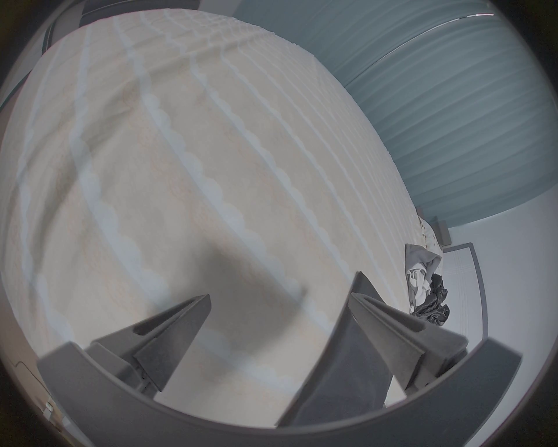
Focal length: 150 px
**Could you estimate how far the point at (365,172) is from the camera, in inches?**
~13.4 inches

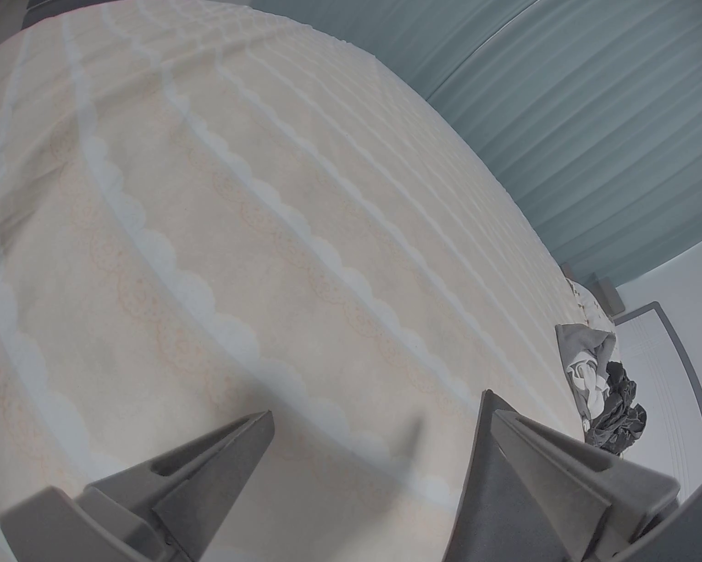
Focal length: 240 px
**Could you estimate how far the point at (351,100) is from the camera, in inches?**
~12.8 inches

